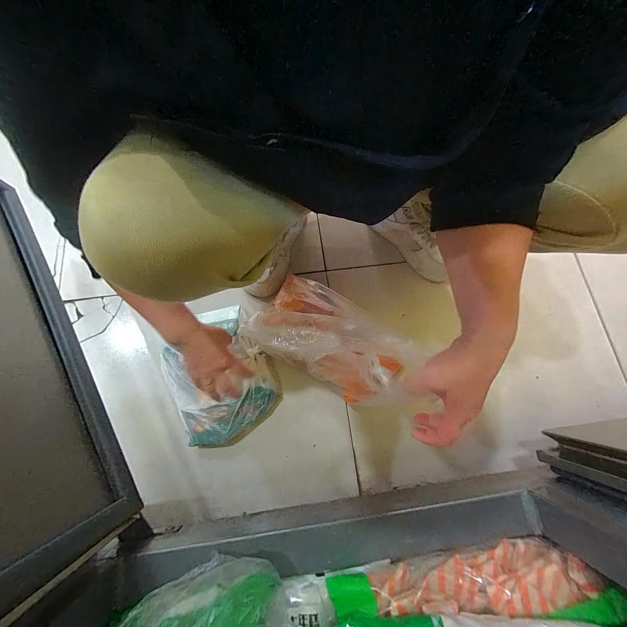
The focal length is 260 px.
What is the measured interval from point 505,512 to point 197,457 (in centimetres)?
50.6

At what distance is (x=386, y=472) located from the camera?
20.09 inches

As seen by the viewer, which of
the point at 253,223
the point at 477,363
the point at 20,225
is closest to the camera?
the point at 477,363

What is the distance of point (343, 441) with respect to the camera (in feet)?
1.718

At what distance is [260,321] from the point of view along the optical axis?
1.231 feet

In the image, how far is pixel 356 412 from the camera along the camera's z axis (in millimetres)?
538

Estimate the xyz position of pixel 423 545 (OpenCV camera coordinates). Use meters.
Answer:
(0.144, 0.302, 0.343)

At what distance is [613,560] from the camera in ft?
0.932

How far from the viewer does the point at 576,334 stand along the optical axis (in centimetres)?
60.0

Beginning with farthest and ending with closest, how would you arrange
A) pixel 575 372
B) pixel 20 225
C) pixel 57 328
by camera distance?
pixel 575 372, pixel 20 225, pixel 57 328

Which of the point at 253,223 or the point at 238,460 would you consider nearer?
the point at 253,223

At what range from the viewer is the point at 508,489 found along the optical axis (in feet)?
1.176

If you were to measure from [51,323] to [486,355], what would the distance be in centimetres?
56.6

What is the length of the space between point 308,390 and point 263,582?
0.294 m

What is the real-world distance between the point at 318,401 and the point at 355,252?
34.7cm

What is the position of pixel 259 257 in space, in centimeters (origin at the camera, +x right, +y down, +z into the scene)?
(-5.8, -6.0, 28.4)

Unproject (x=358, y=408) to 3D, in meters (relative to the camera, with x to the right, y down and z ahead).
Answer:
(0.093, 0.195, 0.540)

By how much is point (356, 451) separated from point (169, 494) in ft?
1.190

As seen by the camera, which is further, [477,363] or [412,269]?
[412,269]

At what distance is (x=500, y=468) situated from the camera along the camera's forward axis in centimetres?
50.2

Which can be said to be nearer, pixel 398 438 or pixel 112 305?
pixel 398 438

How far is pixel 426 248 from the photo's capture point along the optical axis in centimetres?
56.9

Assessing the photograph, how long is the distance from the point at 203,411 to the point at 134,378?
18.7 centimetres
